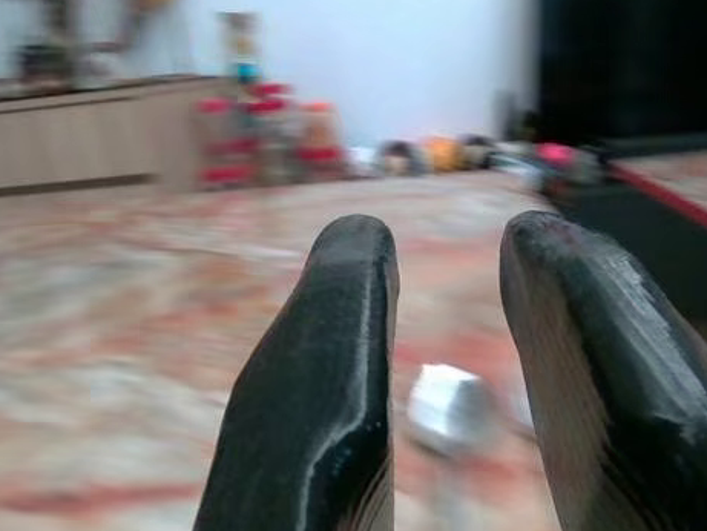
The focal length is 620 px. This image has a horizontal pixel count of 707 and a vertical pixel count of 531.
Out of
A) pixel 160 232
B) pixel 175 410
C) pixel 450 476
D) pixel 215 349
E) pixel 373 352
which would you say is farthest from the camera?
pixel 160 232

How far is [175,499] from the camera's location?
0.27m

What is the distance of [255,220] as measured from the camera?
0.78 m

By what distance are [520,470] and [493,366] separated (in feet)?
0.31

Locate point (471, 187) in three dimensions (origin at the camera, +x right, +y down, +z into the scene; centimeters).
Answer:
(15.8, -10.1, 82.5)

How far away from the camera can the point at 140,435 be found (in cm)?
32.6

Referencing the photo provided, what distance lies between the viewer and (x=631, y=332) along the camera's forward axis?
0.06 metres

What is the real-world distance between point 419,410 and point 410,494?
6.0cm

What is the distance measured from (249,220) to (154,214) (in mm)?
169

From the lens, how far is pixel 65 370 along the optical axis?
0.41 metres

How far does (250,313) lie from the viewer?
1.557 ft

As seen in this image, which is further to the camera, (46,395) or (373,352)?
(46,395)

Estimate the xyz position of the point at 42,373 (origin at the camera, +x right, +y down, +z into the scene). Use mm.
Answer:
(-203, 71, 414)

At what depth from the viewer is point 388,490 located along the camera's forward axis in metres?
0.07

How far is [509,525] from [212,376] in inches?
8.32

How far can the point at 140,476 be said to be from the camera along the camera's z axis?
29.0cm

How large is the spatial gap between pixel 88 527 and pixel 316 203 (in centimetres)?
60.9

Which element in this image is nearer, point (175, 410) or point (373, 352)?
point (373, 352)

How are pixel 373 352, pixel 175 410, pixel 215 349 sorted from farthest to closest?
pixel 215 349 → pixel 175 410 → pixel 373 352

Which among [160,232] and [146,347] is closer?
[146,347]

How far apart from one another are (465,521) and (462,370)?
0.12 meters

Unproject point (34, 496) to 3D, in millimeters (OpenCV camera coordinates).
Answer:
(-145, 105, 286)

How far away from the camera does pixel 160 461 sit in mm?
301
